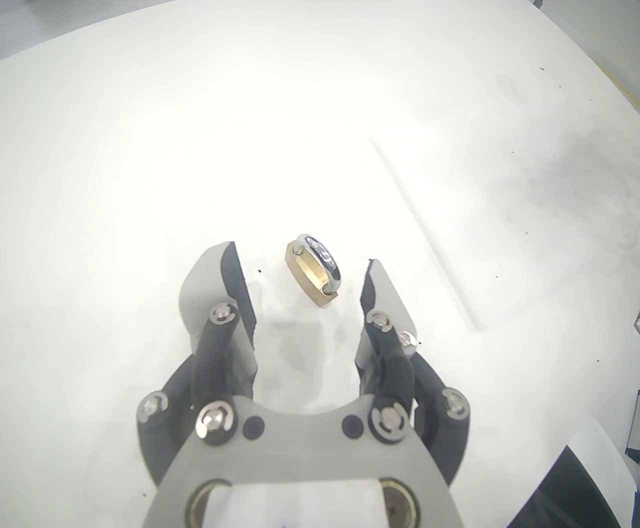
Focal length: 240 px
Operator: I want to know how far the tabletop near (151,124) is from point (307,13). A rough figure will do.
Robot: approx. 25 cm
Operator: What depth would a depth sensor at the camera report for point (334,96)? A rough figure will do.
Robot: approx. 24 cm
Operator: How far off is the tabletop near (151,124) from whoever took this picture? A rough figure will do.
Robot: approx. 20 cm
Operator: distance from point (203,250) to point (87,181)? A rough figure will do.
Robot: approx. 11 cm
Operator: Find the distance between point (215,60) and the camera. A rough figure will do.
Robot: approx. 23 cm
